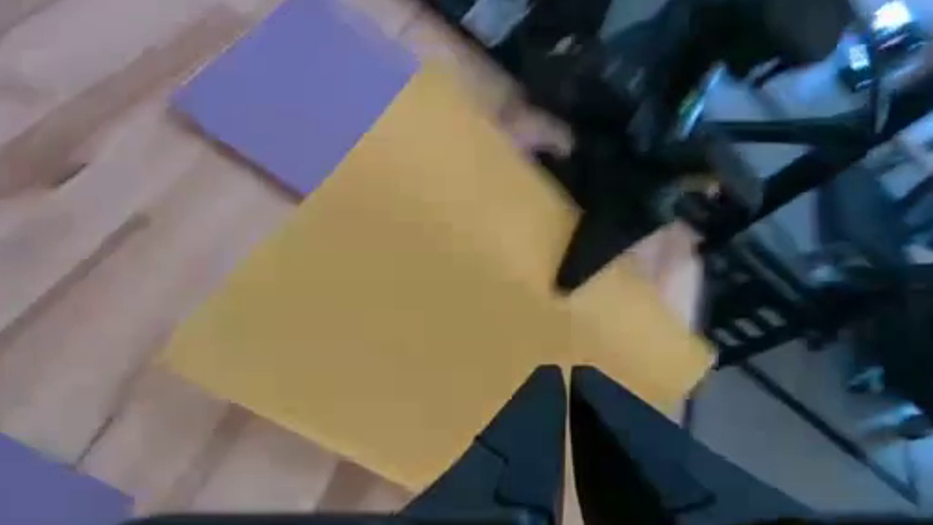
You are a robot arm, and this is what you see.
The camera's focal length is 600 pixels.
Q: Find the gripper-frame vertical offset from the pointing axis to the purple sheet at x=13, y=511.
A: down by 16.9 centimetres
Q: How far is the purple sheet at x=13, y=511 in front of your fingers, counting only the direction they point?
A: approx. 16.9 centimetres
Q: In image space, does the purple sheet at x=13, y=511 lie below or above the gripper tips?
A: below
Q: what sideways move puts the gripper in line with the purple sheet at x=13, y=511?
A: left by 28.9 centimetres
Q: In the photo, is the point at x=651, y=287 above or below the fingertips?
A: above
